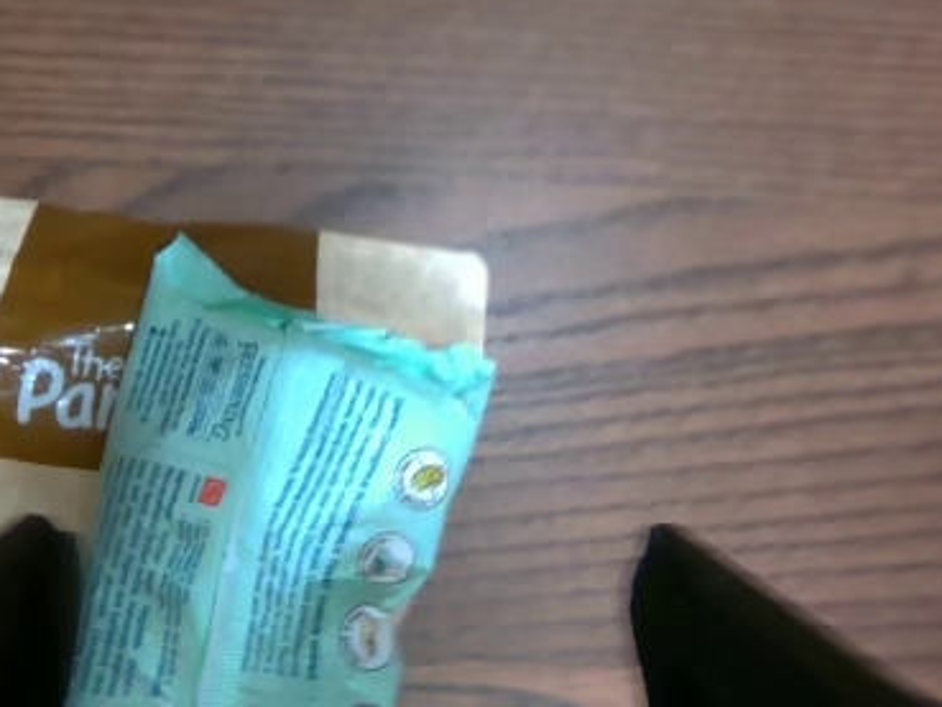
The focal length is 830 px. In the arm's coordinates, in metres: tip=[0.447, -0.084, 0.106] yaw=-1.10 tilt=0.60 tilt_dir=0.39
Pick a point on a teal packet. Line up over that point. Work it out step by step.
Teal packet: at (297, 430)
Spot straight below the gripper: (325, 496)
Gap right in the picture ≈ -0.005 m
Gap up in the picture ≈ 0.013 m
Picture right, in the arm's axes = (cos(yaw), sin(yaw)) = (cos(-1.10), sin(-1.10)) = (0.454, -0.891)
Picture up, in the arm's axes = (-sin(yaw), cos(yaw)) = (0.891, 0.454)
Move = gap right × picture right + gap up × picture up = -0.005 × (0.454, -0.891) + 0.013 × (0.891, 0.454) = (0.009, 0.010) m
Goal = tip + move = (0.447, -0.084) + (0.009, 0.010) = (0.456, -0.074) m
Distance to move = √(0.009² + 0.010²) = 0.013 m
Lined up to begin with (within 0.02 m)? 0.013 < 0.02, so yes
